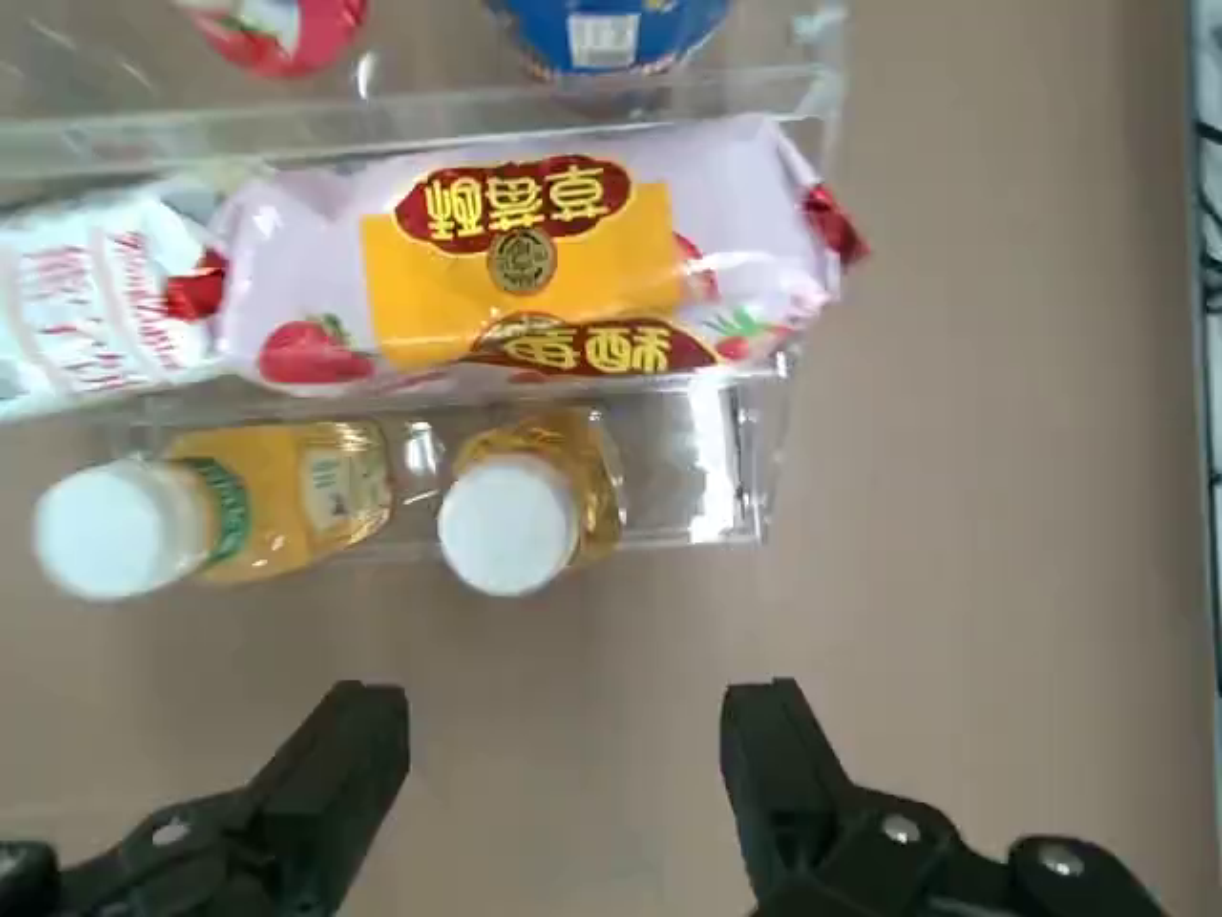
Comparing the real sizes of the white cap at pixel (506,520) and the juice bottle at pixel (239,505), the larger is the juice bottle.
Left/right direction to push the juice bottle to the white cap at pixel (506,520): right.
